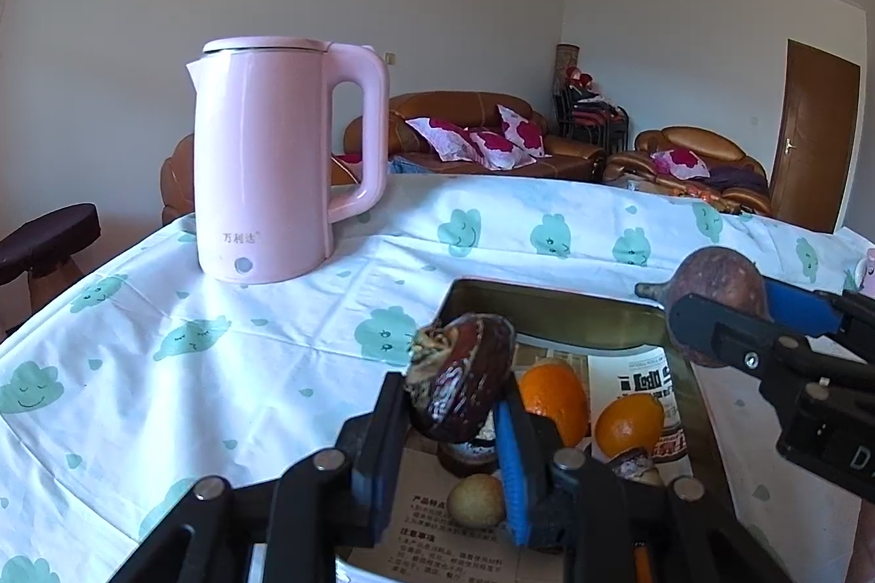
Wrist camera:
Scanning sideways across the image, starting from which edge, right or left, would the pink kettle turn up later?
Right
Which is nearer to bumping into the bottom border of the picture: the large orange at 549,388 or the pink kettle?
The large orange
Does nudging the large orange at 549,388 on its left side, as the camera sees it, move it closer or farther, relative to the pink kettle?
Farther
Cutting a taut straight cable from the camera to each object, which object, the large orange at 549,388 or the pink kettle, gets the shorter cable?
The large orange
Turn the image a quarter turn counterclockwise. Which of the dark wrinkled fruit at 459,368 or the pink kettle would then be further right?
The dark wrinkled fruit
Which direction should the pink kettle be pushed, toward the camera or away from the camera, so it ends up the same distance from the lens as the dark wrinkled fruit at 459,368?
Toward the camera
